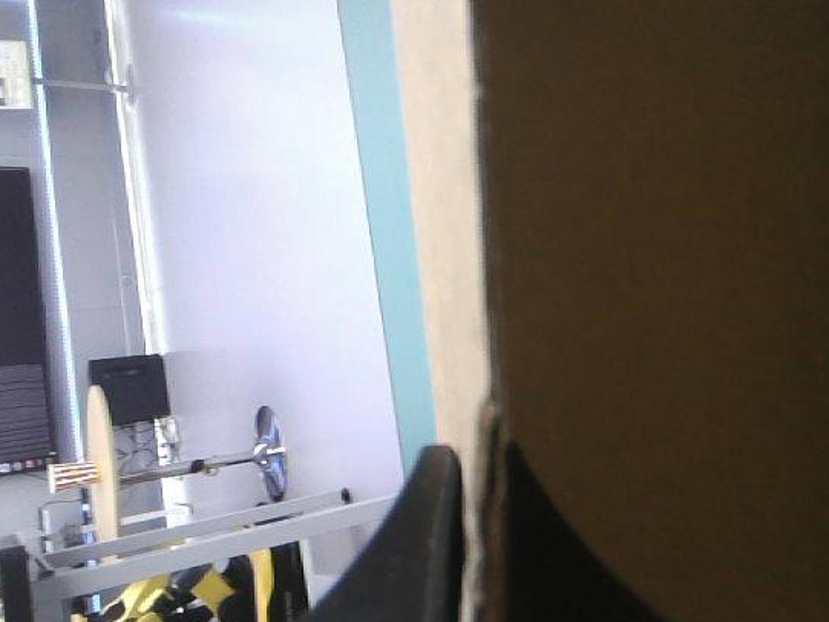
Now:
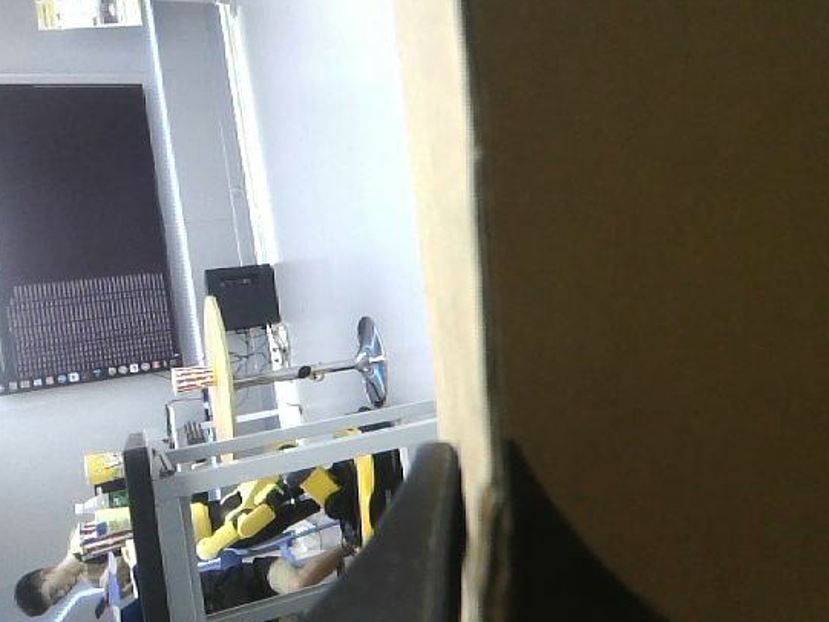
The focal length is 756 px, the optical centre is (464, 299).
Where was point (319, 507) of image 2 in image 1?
[211, 615]
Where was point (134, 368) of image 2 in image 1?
[4, 468]
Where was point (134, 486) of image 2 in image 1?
[9, 589]
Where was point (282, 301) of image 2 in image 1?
[173, 392]
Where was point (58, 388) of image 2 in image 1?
out of view
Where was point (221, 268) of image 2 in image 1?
[106, 359]
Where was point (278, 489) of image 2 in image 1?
[166, 594]
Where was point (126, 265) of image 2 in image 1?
[0, 356]
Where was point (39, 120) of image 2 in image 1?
out of view
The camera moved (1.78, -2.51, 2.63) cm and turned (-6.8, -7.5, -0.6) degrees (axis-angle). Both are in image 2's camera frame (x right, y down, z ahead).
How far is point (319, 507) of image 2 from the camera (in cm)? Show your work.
Same point in image 1: (211, 615)
Lens distortion: small
With the camera's turn undone = (211, 615) rotated by (6.8, 7.5, 0.6) degrees = (322, 504)
Disparity in x = 322 - 319 = 3 px, too small to triangulate
Depth ~ 400.6 cm
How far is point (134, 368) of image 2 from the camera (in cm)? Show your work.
Same point in image 1: (4, 468)
Lens distortion: small
With the camera's turn undone = (4, 468) rotated by (6.8, 7.5, 0.6) degrees = (136, 364)
Disparity in y = 364 - 368 = -4 px, too small to triangulate
Depth ~ 468.9 cm
